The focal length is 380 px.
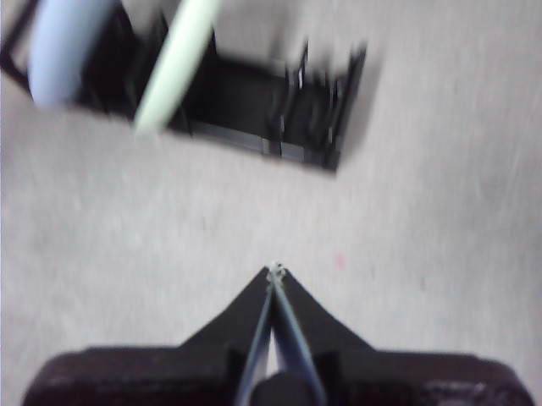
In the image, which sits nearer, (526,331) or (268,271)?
(268,271)

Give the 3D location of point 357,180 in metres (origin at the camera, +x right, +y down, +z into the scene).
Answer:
(0.094, -0.025, 0.446)

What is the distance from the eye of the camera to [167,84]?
0.325 meters

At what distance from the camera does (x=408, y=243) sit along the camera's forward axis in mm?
421

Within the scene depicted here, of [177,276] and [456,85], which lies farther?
[456,85]

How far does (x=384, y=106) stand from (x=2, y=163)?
47.7 centimetres

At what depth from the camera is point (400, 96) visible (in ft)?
1.560

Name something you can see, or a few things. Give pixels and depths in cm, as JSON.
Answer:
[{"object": "rack", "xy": [253, 101], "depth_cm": 47.7}]

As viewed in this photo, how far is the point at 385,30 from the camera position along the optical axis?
50.5 cm

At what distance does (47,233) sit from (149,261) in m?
0.127

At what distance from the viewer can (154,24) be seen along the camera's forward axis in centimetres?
44.5

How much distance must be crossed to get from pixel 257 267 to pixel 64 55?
28.1cm

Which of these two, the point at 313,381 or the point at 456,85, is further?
the point at 456,85

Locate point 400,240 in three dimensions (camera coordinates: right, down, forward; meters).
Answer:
(0.135, 0.043, 0.422)

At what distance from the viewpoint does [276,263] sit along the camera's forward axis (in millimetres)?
422

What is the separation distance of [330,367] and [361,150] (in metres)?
0.414

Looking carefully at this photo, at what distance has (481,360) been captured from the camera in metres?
0.059

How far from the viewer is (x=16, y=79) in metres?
0.457
